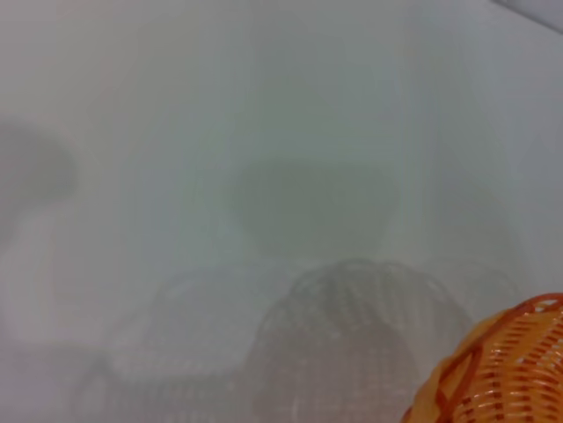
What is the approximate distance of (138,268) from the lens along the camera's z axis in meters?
0.226

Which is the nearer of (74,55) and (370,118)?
(74,55)

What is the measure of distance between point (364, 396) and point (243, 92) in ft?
0.554

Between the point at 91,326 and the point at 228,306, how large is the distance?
2.44 inches

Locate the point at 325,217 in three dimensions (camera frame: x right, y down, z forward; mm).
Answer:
(27, 2, 292)

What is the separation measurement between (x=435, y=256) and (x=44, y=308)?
0.747ft

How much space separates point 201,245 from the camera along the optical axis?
0.246m

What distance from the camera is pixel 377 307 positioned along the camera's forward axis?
0.300 m

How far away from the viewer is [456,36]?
406mm

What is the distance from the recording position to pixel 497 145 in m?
0.403

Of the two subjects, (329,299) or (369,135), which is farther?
(369,135)

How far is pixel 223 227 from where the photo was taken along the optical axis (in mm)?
254

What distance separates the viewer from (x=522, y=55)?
459mm

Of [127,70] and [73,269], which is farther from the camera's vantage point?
[127,70]

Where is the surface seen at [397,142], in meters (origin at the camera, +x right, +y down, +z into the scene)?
(0.076, -0.045, 0.337)

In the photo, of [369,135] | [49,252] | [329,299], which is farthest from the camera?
[369,135]

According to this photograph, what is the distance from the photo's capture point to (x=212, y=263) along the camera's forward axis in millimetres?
247

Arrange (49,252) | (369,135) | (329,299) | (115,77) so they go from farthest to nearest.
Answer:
(369,135), (329,299), (115,77), (49,252)

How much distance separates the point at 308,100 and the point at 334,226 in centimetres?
7.2

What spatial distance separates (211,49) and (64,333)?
15.2cm

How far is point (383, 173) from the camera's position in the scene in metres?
0.323

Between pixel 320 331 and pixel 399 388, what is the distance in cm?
6.1

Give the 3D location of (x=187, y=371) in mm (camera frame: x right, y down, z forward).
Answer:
(-37, 67, 227)
